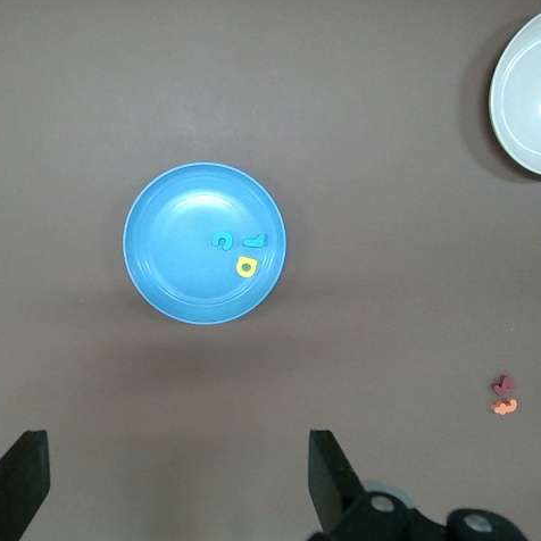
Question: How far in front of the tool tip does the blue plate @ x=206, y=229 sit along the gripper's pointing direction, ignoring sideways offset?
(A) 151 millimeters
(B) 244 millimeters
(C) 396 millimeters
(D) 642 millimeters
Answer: C

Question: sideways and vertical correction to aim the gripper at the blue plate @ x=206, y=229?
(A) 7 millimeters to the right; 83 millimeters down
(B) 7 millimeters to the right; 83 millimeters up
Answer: B

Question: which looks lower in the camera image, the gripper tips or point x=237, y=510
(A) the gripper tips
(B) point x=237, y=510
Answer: B

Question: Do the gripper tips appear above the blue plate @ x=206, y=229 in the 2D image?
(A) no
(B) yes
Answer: A

